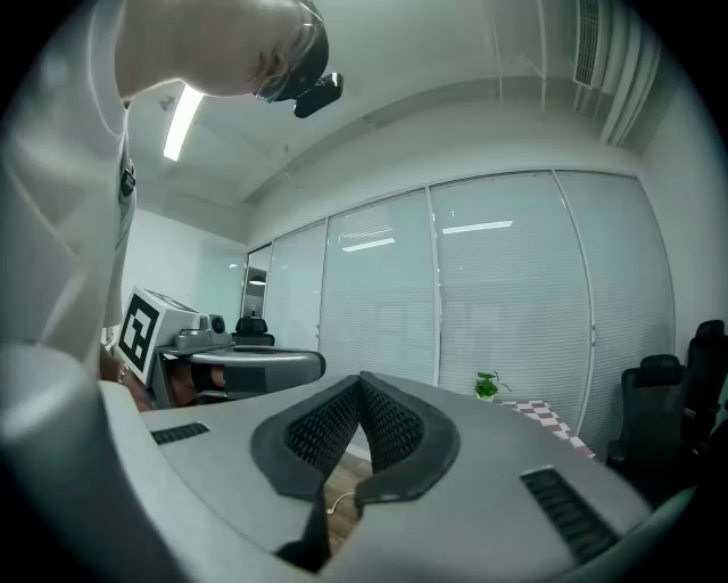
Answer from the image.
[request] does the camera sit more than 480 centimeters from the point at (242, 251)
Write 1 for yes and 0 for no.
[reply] 0
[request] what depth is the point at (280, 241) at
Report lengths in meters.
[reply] 2.210 meters
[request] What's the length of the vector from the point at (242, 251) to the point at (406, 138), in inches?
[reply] 120.8 inches
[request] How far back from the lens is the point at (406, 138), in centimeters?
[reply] 145.5 centimeters
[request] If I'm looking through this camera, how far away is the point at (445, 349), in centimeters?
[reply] 105.8 centimeters
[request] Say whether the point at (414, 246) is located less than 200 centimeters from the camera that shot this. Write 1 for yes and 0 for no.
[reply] 1
